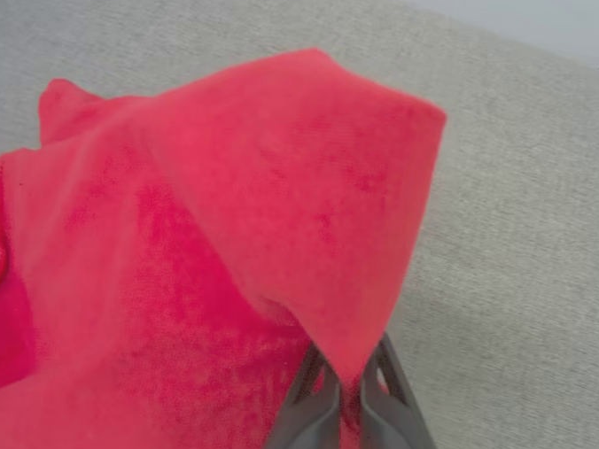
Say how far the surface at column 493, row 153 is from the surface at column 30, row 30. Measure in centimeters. Looks like 27.5 cm.
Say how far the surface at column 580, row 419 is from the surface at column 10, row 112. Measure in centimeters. Looks like 32.9 cm.
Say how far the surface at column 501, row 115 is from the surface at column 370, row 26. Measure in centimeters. Looks like 10.1 cm.
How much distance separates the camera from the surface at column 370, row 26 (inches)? Approximately 11.4 in.
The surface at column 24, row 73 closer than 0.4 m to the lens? Yes
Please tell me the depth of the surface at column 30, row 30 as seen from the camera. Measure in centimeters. The camera is 27.3 cm from the surface at column 30, row 30.
